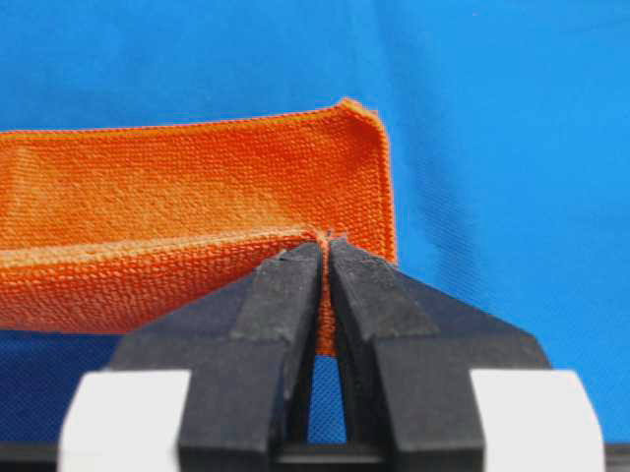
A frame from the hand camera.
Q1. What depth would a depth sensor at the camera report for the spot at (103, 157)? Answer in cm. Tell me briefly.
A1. Measured from the camera, the spot at (103, 157) is 22.1 cm away.

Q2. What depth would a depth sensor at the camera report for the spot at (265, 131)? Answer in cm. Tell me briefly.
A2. Measured from the camera, the spot at (265, 131) is 21.1 cm away.

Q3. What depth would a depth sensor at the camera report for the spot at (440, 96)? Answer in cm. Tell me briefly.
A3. Measured from the camera, the spot at (440, 96) is 25.1 cm away.

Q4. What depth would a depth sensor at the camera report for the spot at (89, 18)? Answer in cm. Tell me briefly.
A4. Measured from the camera, the spot at (89, 18) is 27.7 cm away.

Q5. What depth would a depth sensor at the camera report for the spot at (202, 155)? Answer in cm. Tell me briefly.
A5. Measured from the camera, the spot at (202, 155) is 21.6 cm away.

